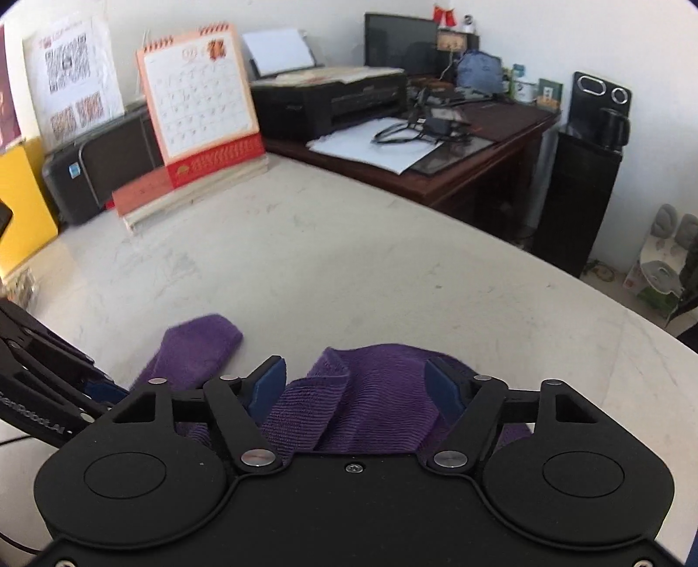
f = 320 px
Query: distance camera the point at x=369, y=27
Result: 42.8 in
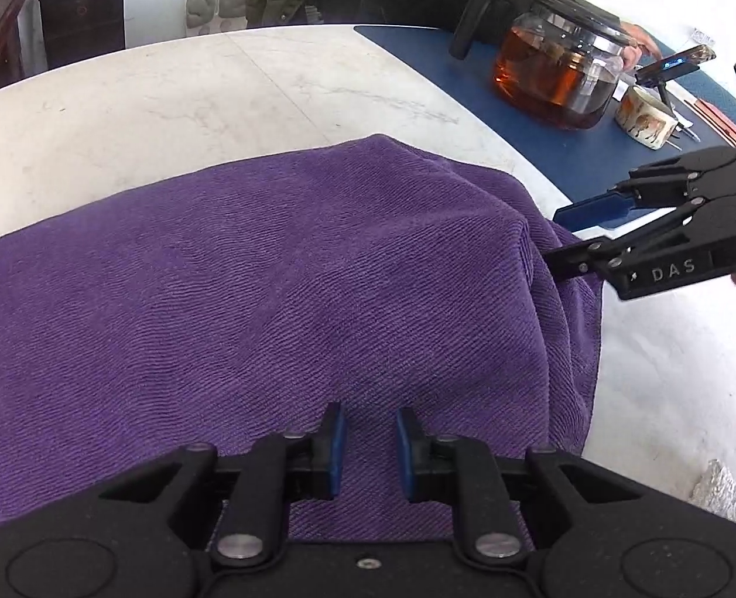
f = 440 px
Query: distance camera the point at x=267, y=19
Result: 39.0 in
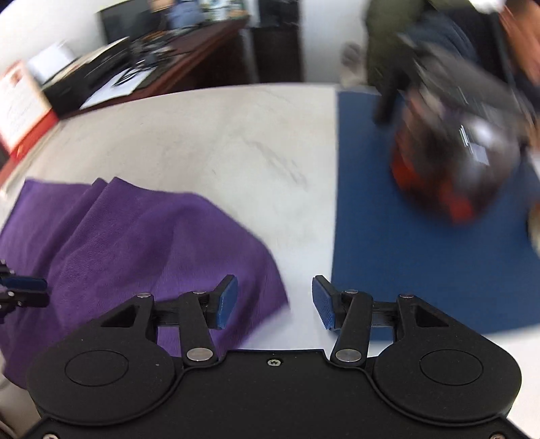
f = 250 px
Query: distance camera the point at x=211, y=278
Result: 8.0 in
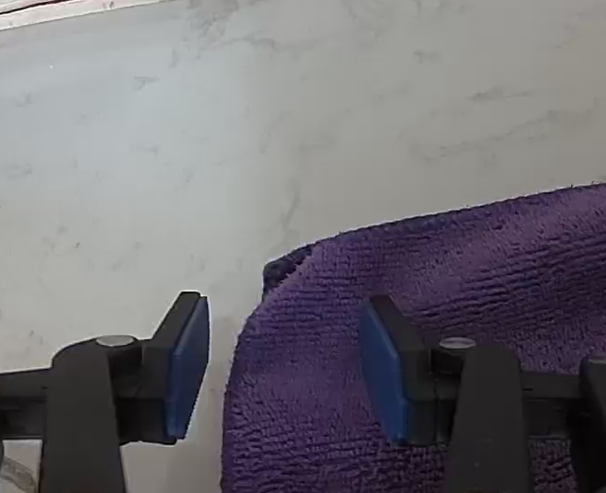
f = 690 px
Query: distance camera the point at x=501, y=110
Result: 7.9 in
